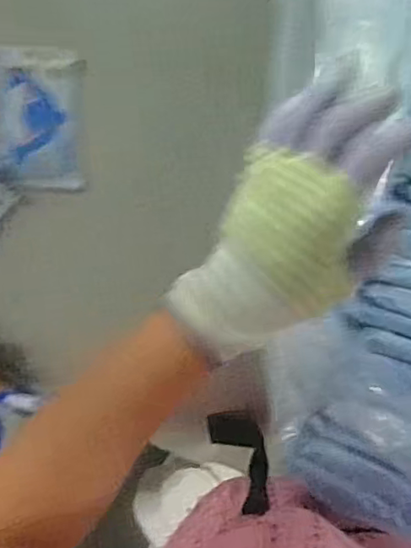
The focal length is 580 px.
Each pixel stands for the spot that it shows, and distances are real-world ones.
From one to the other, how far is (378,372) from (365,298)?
2.37 inches

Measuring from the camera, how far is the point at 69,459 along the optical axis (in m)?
0.326

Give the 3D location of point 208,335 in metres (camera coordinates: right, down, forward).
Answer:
(0.003, 0.036, 0.330)

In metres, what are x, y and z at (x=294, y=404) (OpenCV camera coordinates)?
(0.068, 0.100, 0.425)

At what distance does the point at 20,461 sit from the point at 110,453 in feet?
0.151

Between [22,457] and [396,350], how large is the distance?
27.6 centimetres

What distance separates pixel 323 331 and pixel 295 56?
0.191 meters

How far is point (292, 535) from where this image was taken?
11.69 inches

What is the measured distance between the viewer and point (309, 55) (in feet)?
1.321

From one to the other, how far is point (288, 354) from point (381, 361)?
0.260 ft

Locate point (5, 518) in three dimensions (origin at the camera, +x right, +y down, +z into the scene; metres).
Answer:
(-0.104, 0.131, 0.317)

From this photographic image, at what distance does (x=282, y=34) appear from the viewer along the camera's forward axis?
0.400 meters

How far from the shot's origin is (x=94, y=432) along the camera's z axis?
0.331 m

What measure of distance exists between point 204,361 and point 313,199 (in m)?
0.110

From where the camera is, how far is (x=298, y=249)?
0.305 metres

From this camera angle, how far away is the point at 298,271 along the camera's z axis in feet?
1.010

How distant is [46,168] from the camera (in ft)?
2.158

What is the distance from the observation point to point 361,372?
0.437 m
